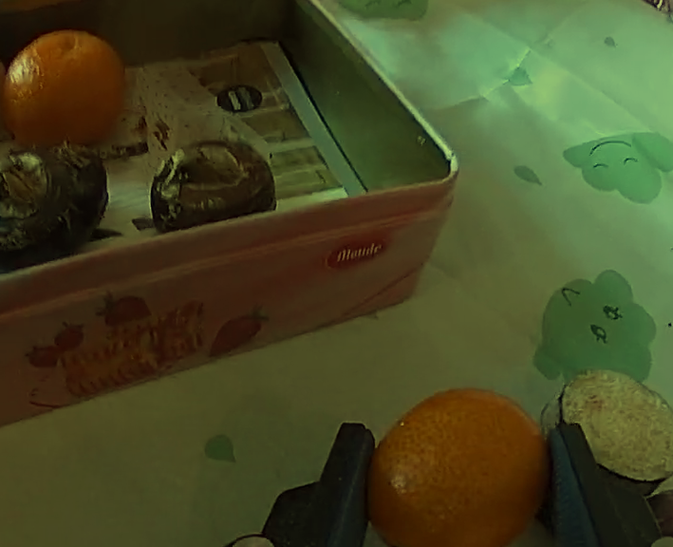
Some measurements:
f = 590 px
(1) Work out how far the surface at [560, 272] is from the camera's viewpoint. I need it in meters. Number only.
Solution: 0.205
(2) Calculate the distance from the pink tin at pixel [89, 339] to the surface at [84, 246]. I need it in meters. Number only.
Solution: 0.044
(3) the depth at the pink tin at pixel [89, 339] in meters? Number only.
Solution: 0.124
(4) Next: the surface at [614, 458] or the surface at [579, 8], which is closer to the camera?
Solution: surface at [614, 458]
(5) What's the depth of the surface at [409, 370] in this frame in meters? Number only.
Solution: 0.165
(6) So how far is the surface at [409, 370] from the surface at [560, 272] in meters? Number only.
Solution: 0.080
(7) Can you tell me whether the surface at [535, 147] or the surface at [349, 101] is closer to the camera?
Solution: surface at [349, 101]
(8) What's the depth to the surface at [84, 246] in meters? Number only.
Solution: 0.158
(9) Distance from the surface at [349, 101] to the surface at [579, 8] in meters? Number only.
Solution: 0.193
